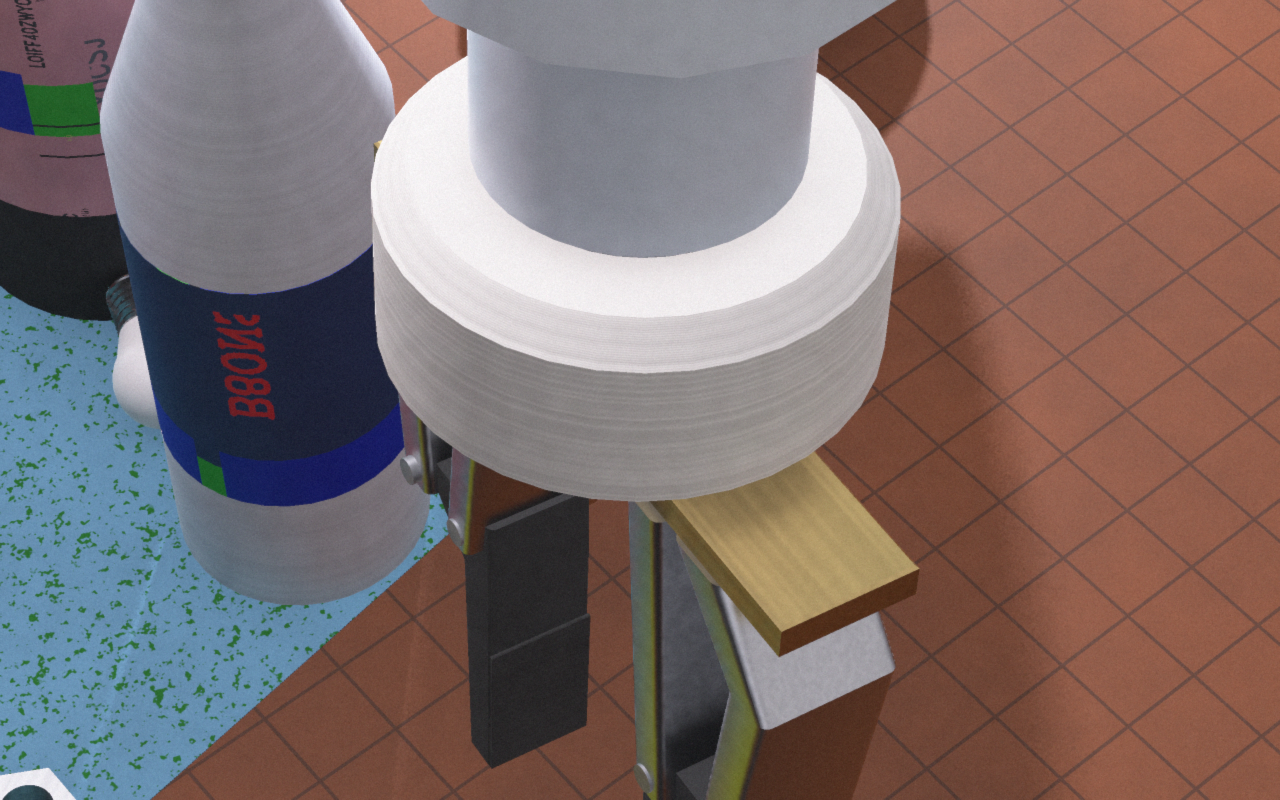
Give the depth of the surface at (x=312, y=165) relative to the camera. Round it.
~63 cm

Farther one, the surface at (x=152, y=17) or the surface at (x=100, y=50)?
the surface at (x=100, y=50)

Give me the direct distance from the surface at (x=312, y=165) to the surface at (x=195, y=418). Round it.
~9 cm

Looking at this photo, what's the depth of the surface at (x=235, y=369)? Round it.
~67 cm

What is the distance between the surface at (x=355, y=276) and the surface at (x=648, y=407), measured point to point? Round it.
~27 cm

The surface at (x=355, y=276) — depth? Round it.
~66 cm

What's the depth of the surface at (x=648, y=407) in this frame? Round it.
~40 cm

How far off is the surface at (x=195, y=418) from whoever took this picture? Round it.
~70 cm

